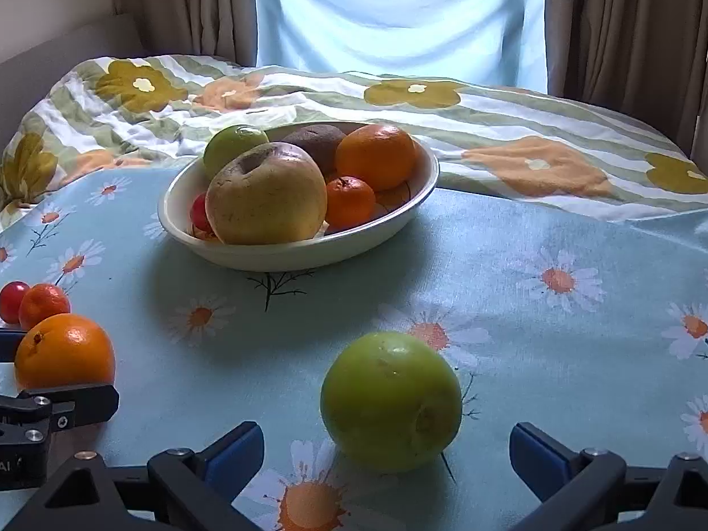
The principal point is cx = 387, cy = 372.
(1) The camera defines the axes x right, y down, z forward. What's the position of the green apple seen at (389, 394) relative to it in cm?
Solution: (0.2, 1.9, 11.8)
